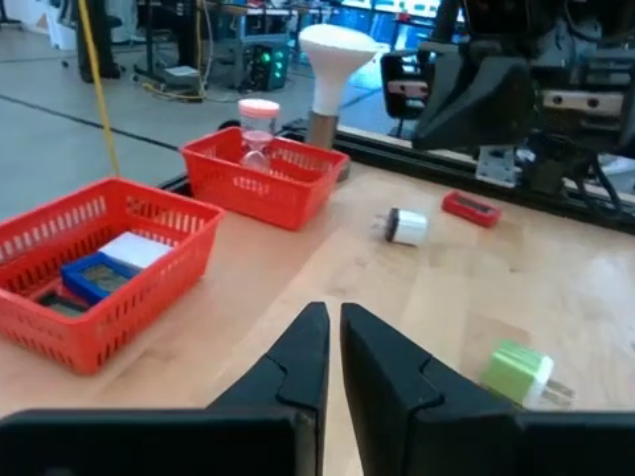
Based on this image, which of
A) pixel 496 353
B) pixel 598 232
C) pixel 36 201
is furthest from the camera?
pixel 36 201

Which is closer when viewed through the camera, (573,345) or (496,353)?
(496,353)

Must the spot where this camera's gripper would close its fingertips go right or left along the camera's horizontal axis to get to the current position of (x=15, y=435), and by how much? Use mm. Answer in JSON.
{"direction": "left", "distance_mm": 29}

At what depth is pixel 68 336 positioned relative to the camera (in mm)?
213

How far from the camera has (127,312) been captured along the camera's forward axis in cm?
24.8

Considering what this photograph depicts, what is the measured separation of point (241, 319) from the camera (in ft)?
0.99

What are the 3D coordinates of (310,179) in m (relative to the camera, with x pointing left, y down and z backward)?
(0.009, -0.068, -0.494)

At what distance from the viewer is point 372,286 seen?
1.201 ft

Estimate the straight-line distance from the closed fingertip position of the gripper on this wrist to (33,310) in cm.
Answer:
17.8

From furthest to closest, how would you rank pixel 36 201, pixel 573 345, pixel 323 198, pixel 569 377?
pixel 36 201 > pixel 323 198 > pixel 573 345 > pixel 569 377

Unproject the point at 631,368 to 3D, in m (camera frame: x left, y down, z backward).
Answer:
(-0.230, 0.096, -0.324)

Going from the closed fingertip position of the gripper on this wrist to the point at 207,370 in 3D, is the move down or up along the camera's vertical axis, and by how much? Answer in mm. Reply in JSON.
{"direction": "down", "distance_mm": 61}

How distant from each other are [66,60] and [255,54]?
6.936 ft

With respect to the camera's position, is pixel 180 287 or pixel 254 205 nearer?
pixel 180 287

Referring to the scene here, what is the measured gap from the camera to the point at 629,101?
267 millimetres

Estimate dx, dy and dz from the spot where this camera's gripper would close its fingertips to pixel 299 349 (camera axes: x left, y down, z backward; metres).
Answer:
(0.007, 0.000, 0.032)

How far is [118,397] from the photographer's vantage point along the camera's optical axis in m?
0.23

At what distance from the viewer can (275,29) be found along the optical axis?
4.47 metres

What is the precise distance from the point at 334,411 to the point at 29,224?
236 mm

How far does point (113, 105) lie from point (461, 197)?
12.071ft

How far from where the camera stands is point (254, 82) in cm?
438.4

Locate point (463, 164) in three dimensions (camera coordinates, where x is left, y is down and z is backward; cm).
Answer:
(-21.0, -10.6, -63.2)

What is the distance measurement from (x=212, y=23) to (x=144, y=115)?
1.17 m

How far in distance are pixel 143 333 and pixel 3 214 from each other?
205.5 cm

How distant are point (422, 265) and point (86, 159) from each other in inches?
102.97

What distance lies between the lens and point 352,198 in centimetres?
51.7
